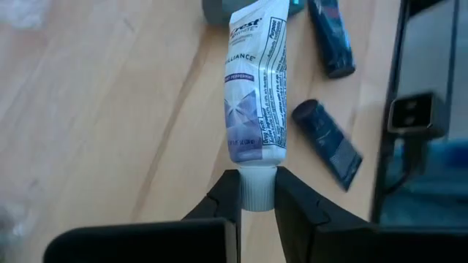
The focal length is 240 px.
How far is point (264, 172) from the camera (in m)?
0.102
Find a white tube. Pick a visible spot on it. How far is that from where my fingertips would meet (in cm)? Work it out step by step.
Where the fingertips would meet: at (257, 175), depth ≈ 11.0 cm
White tube: at (256, 59), depth ≈ 10.1 cm
Forward = object depth - fingertip depth = 10.1 - 11.0 = -0.9 cm
Right of the fingertips ≈ -0.1 cm
Down from the fingertips ≈ -5.1 cm
Distance = sqrt(forward^2 + right^2 + down^2) = sqrt((-0.9)^2 + (-0.1)^2 + (-5.1)^2) = 5.2 cm
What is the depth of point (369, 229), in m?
0.039
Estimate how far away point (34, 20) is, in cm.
16.0
